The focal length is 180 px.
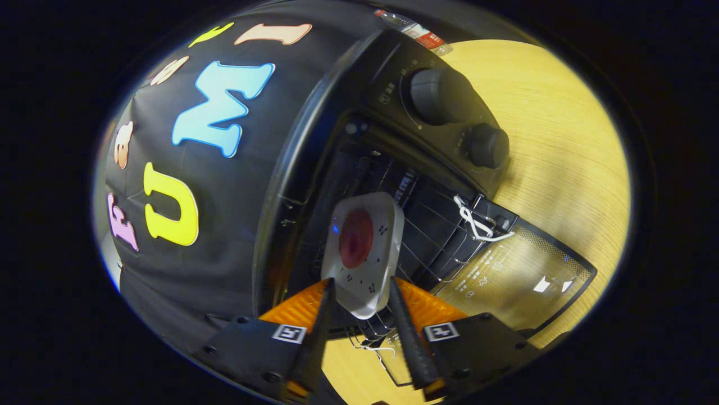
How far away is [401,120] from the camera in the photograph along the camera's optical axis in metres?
0.080

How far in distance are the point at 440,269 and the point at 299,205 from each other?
0.157m

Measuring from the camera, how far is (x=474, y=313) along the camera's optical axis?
133mm

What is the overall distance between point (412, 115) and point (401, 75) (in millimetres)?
27

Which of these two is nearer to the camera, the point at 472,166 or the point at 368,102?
the point at 368,102

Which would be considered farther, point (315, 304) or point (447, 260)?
point (447, 260)

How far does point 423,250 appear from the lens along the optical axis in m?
0.192

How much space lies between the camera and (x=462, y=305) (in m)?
0.150

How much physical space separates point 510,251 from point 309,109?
8.32 inches

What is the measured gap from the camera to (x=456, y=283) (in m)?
0.170

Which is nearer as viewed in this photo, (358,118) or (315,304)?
(358,118)

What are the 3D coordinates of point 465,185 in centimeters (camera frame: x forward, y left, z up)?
(12.4, -7.8, 1.8)

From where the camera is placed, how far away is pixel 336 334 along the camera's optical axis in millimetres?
193

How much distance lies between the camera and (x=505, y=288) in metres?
0.118

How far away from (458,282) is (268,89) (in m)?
0.654

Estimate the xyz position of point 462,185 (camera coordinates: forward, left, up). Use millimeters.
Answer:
(123, -75, 17)

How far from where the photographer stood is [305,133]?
2.85 inches
